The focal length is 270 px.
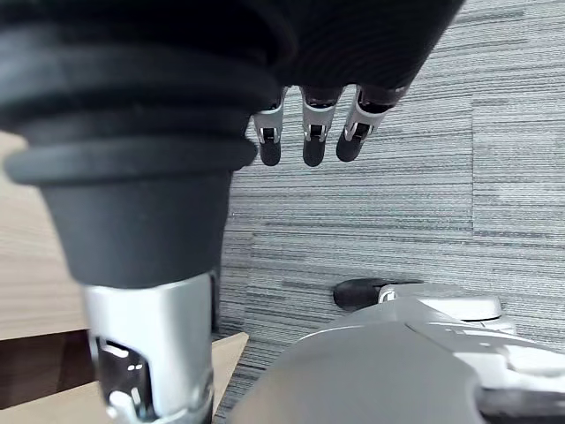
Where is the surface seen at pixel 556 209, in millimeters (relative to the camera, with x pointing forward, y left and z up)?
(499, -545, 25)

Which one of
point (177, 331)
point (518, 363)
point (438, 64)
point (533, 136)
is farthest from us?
point (438, 64)

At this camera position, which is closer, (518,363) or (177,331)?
(177,331)

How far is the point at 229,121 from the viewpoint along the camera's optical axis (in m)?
0.053

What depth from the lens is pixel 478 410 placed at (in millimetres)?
78

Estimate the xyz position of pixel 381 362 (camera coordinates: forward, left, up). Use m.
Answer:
(0.069, -0.028, -0.037)

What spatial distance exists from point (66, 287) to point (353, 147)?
1.364ft

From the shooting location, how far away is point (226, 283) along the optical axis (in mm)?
694

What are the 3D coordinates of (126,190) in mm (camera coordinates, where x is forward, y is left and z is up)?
(47, 26, 6)

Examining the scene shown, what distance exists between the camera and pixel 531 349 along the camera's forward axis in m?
0.103

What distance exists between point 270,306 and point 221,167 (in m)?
0.626

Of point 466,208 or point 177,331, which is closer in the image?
point 177,331

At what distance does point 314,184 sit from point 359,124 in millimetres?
525

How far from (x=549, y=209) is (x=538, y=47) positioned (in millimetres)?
376

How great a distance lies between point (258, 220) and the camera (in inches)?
27.67

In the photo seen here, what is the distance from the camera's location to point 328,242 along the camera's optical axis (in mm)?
630

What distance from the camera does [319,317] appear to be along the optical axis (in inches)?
23.66

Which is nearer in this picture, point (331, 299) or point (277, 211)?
point (331, 299)

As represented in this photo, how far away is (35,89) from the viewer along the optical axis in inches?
1.57

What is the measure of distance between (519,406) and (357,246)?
1.764 feet

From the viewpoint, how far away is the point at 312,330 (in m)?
0.601

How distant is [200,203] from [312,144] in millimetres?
155

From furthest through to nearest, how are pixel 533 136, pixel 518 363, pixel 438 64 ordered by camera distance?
1. pixel 438 64
2. pixel 533 136
3. pixel 518 363
